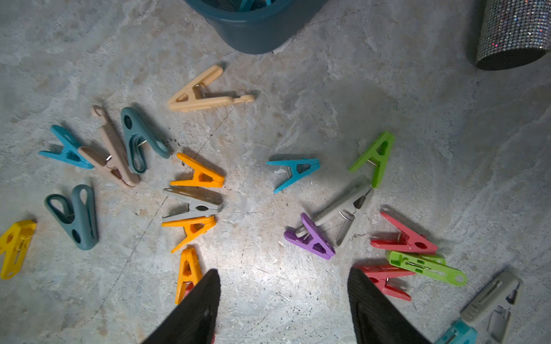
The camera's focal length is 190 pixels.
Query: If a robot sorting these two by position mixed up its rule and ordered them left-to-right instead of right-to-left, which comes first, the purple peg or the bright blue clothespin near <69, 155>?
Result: the bright blue clothespin
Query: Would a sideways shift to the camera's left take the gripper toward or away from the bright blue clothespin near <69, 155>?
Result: toward
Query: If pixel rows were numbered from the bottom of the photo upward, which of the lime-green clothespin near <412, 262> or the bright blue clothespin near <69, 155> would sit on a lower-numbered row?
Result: the lime-green clothespin
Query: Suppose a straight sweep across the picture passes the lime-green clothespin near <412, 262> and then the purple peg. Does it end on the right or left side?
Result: left
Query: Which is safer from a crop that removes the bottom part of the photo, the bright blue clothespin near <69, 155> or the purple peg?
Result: the bright blue clothespin
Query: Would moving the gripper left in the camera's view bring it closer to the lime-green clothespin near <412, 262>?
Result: no
